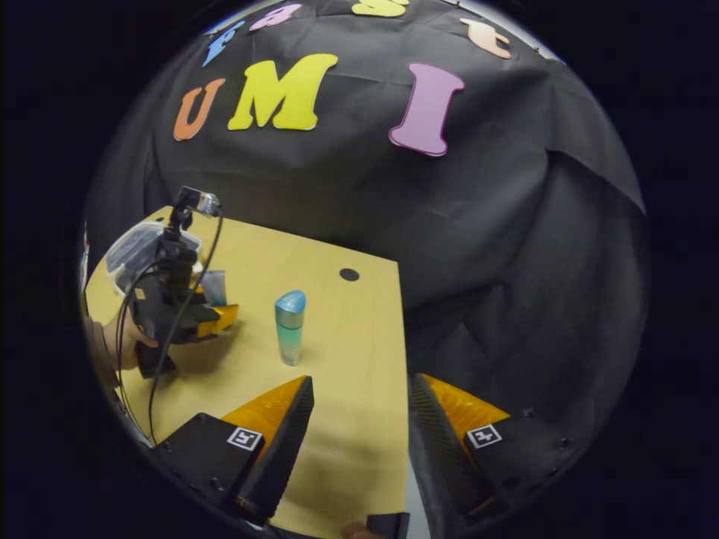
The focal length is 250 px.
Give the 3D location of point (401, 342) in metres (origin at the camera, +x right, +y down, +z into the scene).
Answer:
(0.090, 0.178, 0.478)

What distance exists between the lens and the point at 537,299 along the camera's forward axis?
0.614 meters

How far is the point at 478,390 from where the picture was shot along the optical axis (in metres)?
0.774

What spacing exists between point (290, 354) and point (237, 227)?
557 millimetres

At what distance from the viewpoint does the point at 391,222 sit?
698mm

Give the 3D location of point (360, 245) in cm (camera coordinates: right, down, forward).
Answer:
(0.3, -8.8, 75.2)

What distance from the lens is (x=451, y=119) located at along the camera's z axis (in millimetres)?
485

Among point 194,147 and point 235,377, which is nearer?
point 235,377

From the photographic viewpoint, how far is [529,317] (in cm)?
63.5

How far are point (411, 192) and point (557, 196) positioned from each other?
509 mm

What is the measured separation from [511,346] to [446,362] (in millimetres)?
379

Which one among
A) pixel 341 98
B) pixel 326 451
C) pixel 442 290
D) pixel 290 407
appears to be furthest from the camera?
pixel 442 290

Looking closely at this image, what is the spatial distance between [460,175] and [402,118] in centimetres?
25.1

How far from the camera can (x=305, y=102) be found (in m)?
0.485

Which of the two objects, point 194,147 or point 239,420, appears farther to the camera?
point 194,147

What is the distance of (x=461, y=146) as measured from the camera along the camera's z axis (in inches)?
21.15

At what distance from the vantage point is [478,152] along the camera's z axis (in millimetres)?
544

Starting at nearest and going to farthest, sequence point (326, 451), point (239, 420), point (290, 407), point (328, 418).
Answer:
point (239, 420)
point (290, 407)
point (326, 451)
point (328, 418)

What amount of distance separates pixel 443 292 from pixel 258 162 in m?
0.813

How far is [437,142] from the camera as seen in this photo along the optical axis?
0.522 m

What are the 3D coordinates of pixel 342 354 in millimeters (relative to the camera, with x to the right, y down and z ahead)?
(-32, 180, 413)

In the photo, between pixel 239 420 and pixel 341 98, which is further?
pixel 341 98

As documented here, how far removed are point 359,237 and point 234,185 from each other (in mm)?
463
